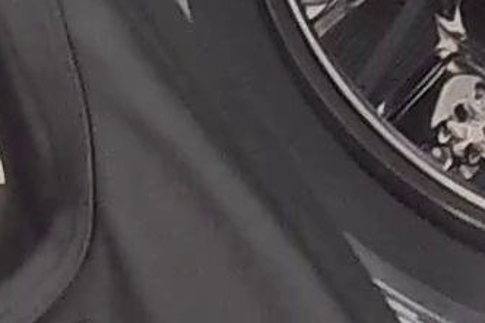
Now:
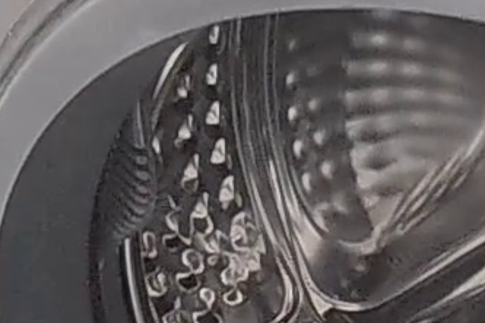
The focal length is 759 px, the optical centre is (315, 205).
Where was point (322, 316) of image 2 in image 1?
out of view
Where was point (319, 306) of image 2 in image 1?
out of view
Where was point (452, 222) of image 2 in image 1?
out of view
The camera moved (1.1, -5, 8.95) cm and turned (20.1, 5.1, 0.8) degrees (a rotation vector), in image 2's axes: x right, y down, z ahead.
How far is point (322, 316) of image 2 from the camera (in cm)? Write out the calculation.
Match in image 1: out of view, so can't triangulate
Estimated depth ≈ 55.4 cm
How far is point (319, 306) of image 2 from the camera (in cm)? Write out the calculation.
Match in image 1: out of view, so can't triangulate
Estimated depth ≈ 55.3 cm
